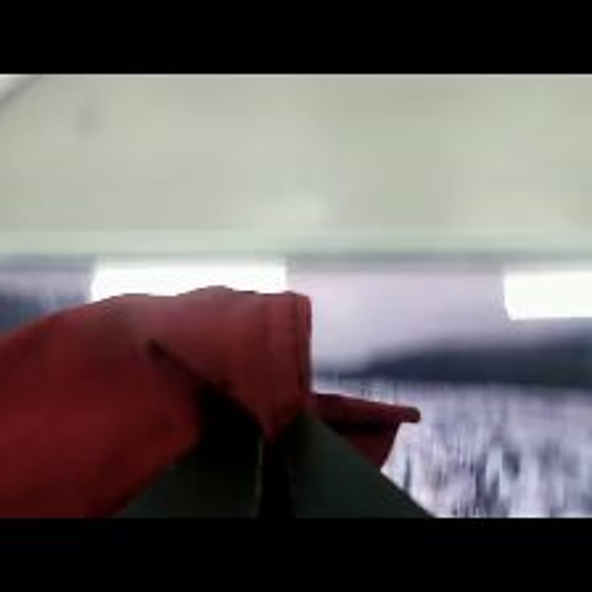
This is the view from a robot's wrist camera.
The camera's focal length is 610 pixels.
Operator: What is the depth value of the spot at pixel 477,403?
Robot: Maybe 82.4 centimetres.
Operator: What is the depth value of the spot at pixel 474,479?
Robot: Maybe 74.7 centimetres.
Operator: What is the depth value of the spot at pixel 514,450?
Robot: Maybe 76.9 centimetres.
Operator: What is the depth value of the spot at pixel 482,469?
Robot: Maybe 75.5 centimetres.
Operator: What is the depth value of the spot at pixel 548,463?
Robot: Maybe 75.2 centimetres.
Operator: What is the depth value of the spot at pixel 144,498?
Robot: Maybe 10.2 centimetres.
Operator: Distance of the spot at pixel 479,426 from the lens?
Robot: Estimated at 79.8 centimetres.
